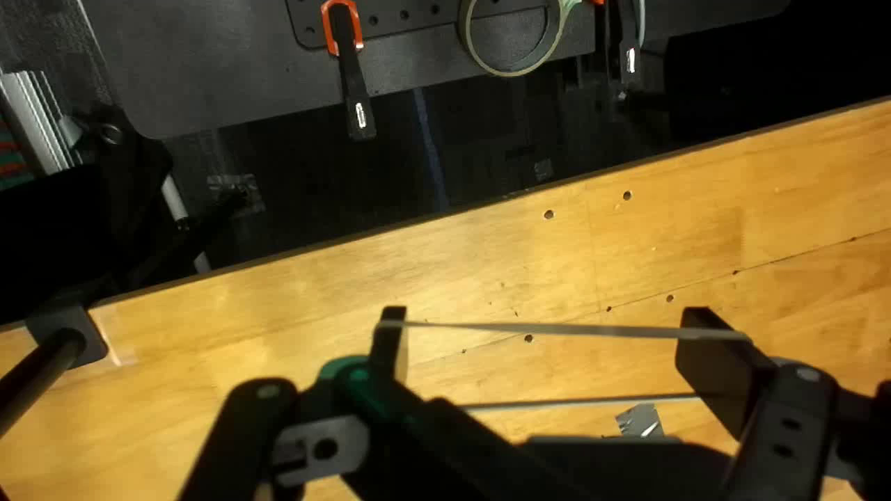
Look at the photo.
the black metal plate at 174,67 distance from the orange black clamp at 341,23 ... 14.0 cm
